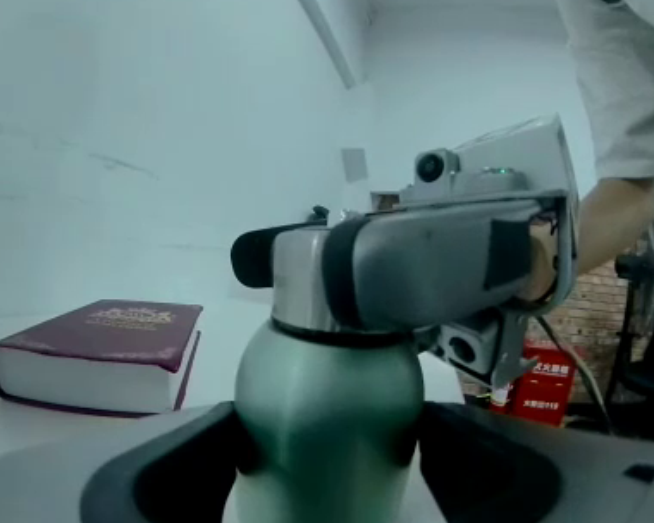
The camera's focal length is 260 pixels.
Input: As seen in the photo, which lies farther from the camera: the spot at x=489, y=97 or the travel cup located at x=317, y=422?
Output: the spot at x=489, y=97
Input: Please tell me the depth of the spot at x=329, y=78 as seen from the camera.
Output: 1358 mm
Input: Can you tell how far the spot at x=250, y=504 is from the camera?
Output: 84 mm
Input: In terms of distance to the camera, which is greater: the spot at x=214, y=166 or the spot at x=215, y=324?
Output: the spot at x=214, y=166
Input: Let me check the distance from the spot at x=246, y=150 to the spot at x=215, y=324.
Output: 590 mm
